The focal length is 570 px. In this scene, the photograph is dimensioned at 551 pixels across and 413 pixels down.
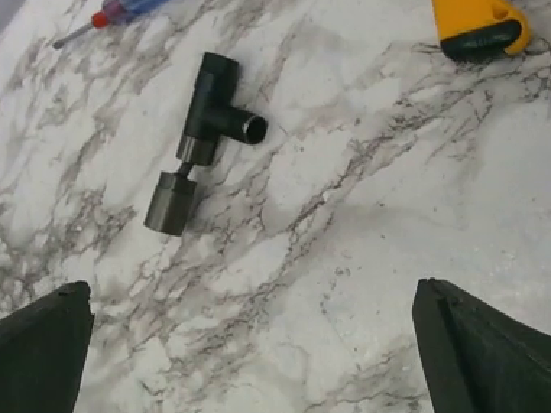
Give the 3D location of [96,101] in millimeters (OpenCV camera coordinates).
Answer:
(-164, -96, 521)

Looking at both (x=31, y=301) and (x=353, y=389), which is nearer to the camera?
(x=353, y=389)

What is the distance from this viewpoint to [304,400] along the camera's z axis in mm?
324

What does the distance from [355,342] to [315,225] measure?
7.1 cm

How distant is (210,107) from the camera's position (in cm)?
38.0

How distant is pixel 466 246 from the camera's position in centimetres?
27.0

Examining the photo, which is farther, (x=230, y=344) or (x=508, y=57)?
(x=230, y=344)

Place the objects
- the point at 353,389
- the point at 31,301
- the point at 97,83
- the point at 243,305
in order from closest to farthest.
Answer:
the point at 353,389
the point at 243,305
the point at 97,83
the point at 31,301

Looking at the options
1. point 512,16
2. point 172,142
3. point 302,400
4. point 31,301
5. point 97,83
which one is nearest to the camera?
point 512,16

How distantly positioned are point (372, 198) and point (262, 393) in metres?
0.139

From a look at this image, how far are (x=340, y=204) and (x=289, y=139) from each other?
0.191ft

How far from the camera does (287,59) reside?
0.365 meters

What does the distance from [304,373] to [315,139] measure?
0.138 meters

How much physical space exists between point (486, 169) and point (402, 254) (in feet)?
0.196

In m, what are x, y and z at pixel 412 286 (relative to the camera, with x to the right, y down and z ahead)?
(0.070, 0.041, 0.287)

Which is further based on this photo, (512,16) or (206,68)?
(206,68)

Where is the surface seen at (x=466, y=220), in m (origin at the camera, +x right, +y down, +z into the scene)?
(0.092, 0.007, 0.272)

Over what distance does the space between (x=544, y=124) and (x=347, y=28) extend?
13.2 cm

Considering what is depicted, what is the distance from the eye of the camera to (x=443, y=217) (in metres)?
0.280

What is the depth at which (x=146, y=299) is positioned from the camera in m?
0.435

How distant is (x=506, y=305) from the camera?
0.833ft

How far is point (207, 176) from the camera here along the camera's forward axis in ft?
1.324

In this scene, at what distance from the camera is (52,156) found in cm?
56.7
